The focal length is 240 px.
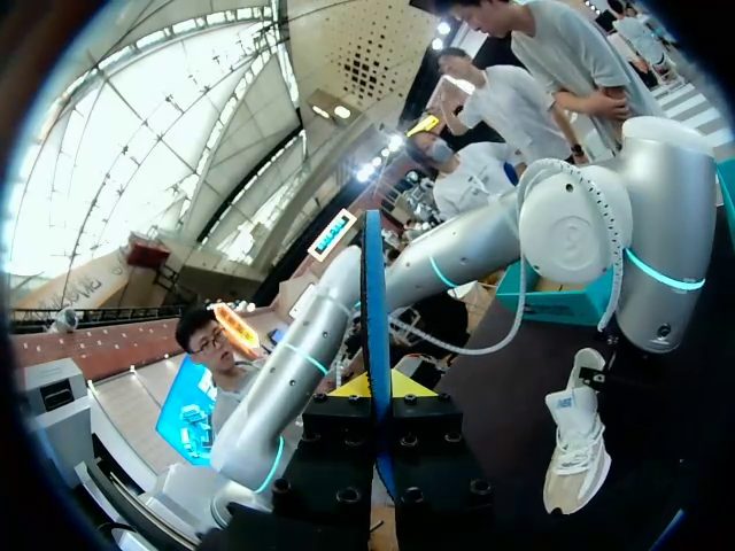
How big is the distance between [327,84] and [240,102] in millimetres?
2952

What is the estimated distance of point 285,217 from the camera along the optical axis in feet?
21.941

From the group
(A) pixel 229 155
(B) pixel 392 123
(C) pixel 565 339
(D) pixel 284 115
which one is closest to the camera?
(C) pixel 565 339

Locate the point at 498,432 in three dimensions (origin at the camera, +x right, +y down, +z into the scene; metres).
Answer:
(0.301, 0.392, 0.491)

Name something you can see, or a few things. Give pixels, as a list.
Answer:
- shoe (574, 442)
- insole (376, 297)

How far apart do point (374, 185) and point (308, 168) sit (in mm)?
2136

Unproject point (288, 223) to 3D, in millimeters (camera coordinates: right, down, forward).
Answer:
(-2878, -1797, 6805)

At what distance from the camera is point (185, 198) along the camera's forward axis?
3765 mm

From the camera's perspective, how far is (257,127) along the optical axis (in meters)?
4.316

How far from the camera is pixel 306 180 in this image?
640.8 cm

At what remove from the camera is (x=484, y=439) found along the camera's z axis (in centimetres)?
51.5

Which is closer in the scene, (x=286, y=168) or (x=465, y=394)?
(x=465, y=394)

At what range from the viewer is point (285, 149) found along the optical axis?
5.610m

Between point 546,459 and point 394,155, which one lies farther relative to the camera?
point 394,155

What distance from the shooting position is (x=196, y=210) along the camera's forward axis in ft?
14.141

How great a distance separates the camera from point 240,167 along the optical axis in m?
4.800

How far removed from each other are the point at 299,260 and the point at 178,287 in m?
3.952

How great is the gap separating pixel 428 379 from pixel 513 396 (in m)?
1.010
